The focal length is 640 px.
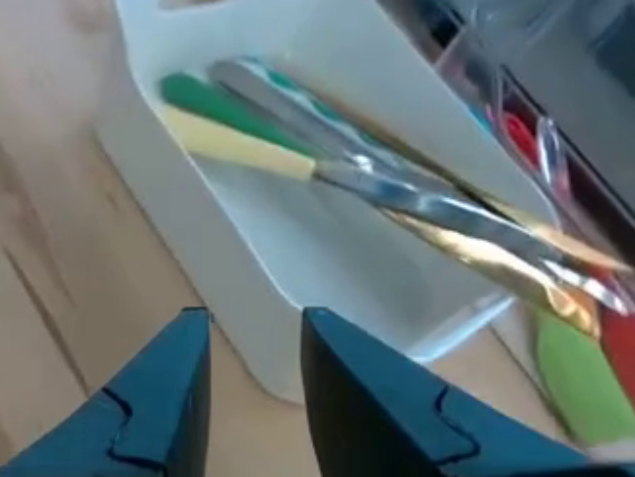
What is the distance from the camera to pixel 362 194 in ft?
0.954

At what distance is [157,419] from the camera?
0.216 feet

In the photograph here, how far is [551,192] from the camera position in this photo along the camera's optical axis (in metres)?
0.427

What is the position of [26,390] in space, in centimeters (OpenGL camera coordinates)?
(-11.0, -5.8, -22.8)

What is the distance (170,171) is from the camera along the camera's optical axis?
0.858 feet

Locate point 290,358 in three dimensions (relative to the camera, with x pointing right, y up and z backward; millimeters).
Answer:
(-12, -47, -254)

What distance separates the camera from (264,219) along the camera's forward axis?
1.064ft

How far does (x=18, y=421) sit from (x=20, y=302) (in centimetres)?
4.8

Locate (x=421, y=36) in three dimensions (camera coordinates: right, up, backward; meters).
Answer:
(0.073, 0.148, -0.483)

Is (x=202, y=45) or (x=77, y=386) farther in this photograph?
(x=202, y=45)

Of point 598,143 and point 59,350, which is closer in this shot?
point 59,350

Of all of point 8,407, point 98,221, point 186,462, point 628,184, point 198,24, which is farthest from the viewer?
point 628,184

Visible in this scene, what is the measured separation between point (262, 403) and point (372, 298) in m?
0.086

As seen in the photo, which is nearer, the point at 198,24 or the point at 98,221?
the point at 98,221

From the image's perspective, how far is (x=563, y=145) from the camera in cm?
46.8

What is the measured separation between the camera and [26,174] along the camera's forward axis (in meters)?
0.272

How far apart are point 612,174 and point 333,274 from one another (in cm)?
24.7

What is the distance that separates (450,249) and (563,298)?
0.047 meters

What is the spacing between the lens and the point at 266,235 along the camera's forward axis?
1.048 feet

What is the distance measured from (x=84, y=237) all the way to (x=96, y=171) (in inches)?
1.48

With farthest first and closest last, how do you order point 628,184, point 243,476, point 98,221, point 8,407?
point 628,184 → point 98,221 → point 243,476 → point 8,407

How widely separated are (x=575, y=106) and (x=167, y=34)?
0.977 ft

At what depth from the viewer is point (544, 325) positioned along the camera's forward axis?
0.379 metres
